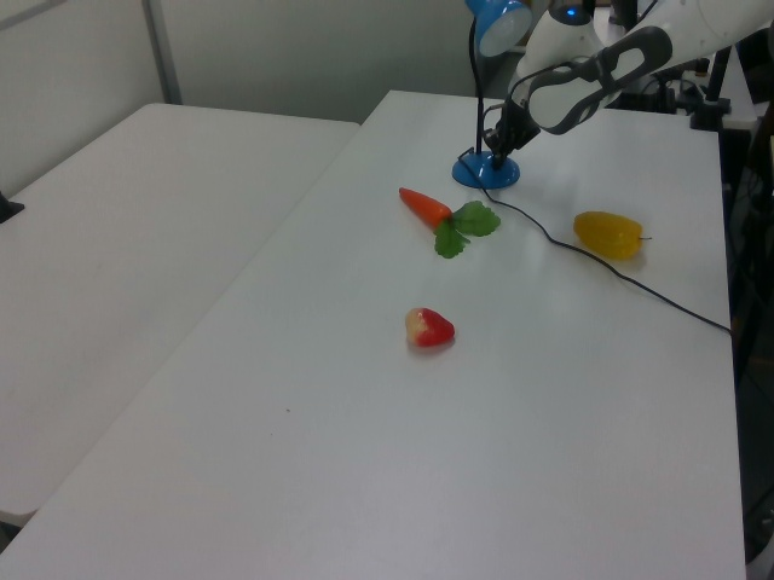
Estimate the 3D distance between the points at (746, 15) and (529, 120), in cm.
44.1
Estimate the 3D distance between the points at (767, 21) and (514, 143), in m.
0.532
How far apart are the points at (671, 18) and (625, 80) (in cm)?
9.9
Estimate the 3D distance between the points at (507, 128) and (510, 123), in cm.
2.2
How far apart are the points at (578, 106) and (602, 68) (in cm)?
7.2
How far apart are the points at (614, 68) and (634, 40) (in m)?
0.047
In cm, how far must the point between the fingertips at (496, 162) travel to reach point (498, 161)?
2.2
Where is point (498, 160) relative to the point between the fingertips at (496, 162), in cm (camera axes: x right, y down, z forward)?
0.1, -0.1, -2.3
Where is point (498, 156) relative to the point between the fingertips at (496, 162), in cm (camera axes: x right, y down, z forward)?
0.0, -0.6, -3.1
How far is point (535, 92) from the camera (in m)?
1.163
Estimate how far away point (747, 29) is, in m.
0.967
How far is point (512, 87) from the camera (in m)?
1.304
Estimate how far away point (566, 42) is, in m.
1.185
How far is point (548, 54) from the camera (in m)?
1.209
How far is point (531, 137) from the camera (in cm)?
143.2
